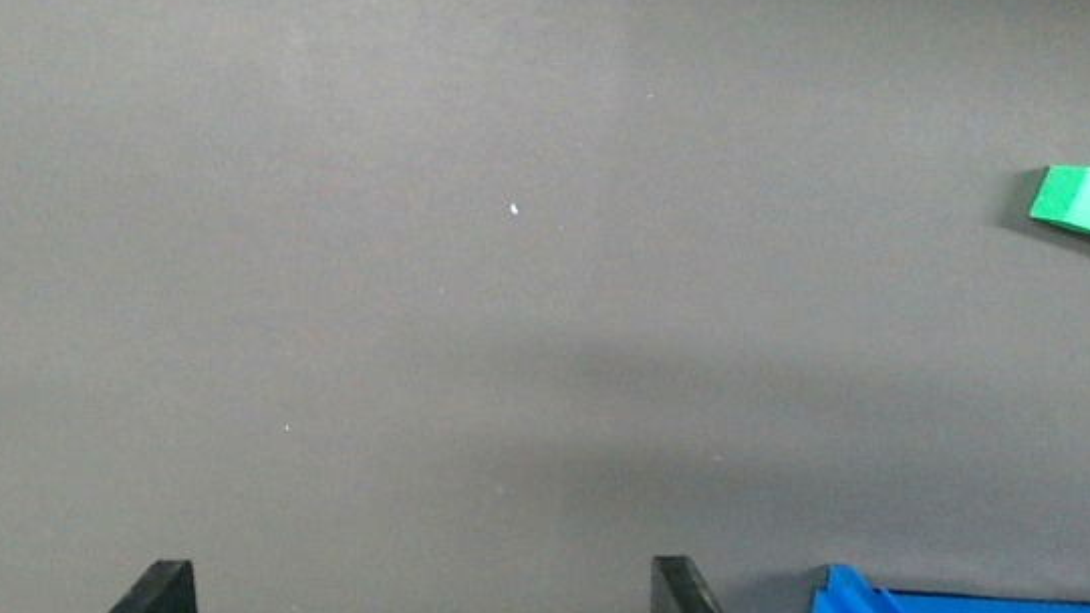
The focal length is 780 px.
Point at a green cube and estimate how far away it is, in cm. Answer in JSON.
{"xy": [1076, 196], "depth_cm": 48.1}
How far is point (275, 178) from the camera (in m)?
0.53
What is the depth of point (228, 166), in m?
0.53
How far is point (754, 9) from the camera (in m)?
0.49
